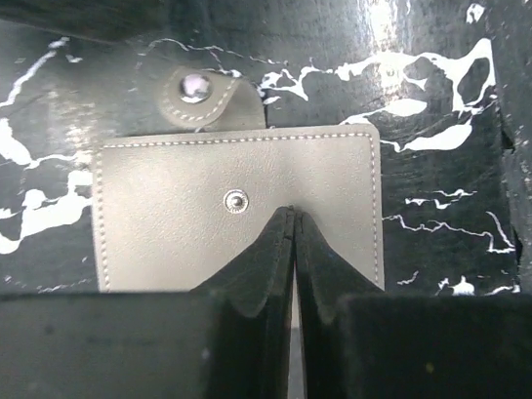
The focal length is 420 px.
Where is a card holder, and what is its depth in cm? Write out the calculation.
Location: (187, 214)
Endpoints: (95, 208), (381, 206)
Size in the image = sqrt((381 - 95)**2 + (208 - 206)**2) = 286 px
Actual size ~ 11.3 cm
Distance from the camera = focal length * actual size / size in the image = 420 * 11.3 / 286 = 16.6 cm
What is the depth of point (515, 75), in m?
0.165
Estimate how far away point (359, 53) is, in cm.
15.9
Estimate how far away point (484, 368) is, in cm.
3.0
